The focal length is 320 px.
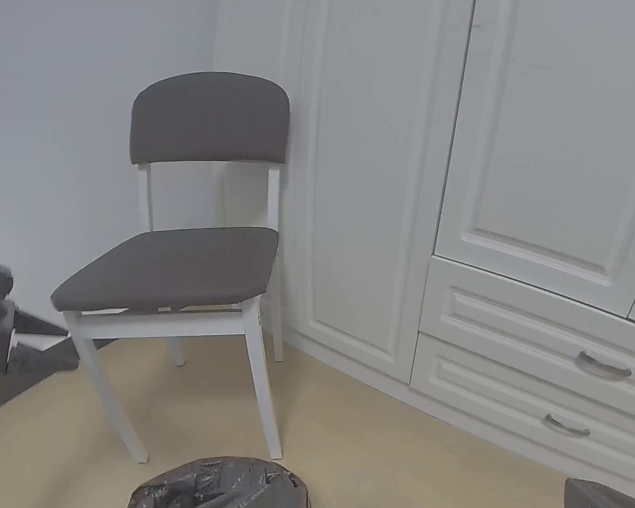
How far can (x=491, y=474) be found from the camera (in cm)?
53.2

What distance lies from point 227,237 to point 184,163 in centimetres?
64.9

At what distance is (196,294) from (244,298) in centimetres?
7.4

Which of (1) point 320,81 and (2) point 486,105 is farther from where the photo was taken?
(1) point 320,81

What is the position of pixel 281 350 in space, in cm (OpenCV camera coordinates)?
(-12.0, 29.7, 98.5)

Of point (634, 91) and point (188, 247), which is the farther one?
point (188, 247)

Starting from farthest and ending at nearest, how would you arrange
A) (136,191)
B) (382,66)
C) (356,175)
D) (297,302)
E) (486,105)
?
1. (136,191)
2. (297,302)
3. (356,175)
4. (382,66)
5. (486,105)

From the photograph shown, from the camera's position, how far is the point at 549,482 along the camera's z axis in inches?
18.65

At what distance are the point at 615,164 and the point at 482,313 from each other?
14.55 inches

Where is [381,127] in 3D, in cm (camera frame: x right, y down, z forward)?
(12.0, -26.5, 64.4)

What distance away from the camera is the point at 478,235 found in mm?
551

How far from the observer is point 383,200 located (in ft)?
2.23

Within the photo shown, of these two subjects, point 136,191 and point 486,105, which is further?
point 136,191

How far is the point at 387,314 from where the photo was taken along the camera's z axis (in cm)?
74.4

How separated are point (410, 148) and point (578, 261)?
1.257 ft

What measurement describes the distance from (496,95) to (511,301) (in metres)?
0.38

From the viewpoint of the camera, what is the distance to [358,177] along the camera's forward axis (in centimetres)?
71.3

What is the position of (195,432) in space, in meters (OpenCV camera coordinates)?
(-0.336, 0.427, 0.727)

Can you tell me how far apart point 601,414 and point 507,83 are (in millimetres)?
673

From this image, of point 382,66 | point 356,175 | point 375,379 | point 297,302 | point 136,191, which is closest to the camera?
point 382,66

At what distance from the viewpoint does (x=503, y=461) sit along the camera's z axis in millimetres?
560

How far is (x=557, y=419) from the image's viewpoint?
18.87 inches

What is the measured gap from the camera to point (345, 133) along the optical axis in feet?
2.33
